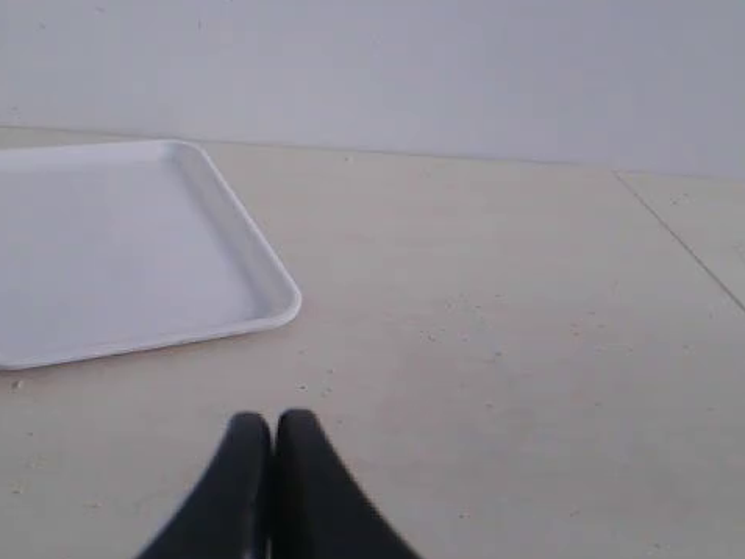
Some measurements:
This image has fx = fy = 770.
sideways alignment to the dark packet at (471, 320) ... no dark packet in this image
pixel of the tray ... (102, 250)
